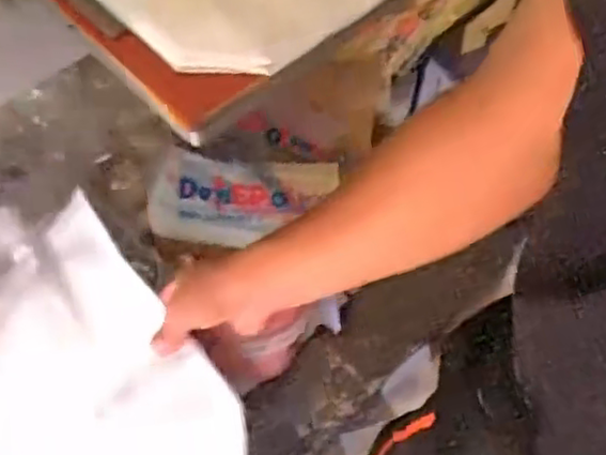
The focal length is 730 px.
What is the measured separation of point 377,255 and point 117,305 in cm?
28.1

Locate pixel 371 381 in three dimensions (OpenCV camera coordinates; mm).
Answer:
(130, 298, 1418)

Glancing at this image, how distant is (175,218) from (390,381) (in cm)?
62.3

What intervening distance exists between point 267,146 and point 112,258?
420 mm

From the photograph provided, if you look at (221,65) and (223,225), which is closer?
(221,65)

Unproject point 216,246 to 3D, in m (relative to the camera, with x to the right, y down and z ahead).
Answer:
(-0.125, 0.027, 1.034)

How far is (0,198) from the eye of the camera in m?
1.15

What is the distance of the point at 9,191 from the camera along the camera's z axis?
3.772 feet

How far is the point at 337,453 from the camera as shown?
1357mm

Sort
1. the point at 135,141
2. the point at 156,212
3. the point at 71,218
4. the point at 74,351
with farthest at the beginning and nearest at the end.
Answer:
the point at 135,141 > the point at 156,212 > the point at 71,218 > the point at 74,351

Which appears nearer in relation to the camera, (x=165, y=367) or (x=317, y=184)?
(x=165, y=367)

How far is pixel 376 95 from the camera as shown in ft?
4.49

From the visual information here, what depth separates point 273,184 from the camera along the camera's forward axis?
1064 mm

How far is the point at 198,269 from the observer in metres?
0.62

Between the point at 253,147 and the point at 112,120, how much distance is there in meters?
0.27

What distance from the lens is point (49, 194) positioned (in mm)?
1195

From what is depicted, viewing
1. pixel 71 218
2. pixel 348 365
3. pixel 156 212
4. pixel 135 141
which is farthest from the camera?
pixel 348 365

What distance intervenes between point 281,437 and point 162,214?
0.54 m

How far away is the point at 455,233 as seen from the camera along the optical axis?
1.706 ft

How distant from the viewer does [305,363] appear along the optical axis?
1.39 m

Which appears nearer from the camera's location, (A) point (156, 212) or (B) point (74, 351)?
(B) point (74, 351)

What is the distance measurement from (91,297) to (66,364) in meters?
0.07

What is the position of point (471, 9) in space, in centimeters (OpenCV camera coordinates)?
(32.1, -41.8, 142.6)
